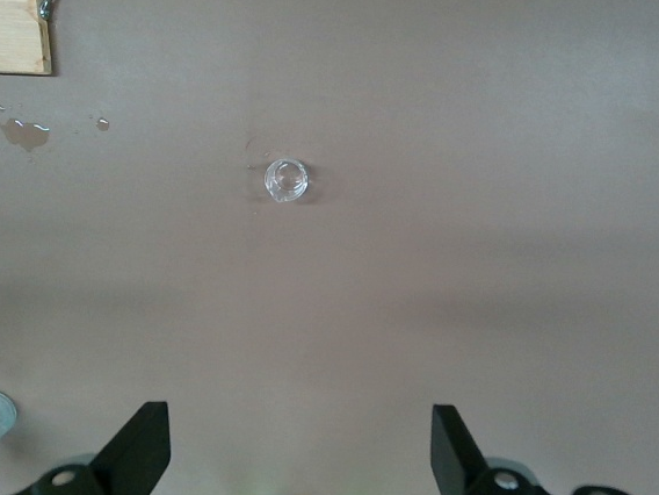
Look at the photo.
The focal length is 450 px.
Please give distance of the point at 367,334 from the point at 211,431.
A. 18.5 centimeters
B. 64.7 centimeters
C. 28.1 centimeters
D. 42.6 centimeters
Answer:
C. 28.1 centimeters
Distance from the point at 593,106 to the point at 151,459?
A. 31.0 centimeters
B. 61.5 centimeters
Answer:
B. 61.5 centimeters
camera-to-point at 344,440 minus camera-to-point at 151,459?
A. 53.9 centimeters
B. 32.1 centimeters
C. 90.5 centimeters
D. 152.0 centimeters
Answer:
A. 53.9 centimeters
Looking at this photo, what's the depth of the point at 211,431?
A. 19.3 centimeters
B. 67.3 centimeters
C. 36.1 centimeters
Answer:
B. 67.3 centimeters
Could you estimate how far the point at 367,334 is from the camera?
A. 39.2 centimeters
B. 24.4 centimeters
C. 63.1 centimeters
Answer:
C. 63.1 centimeters
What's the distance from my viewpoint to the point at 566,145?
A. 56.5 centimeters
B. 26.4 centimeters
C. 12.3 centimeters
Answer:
A. 56.5 centimeters
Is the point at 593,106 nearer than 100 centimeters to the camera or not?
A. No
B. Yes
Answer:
B. Yes
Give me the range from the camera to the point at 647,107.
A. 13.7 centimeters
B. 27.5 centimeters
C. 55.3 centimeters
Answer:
C. 55.3 centimeters
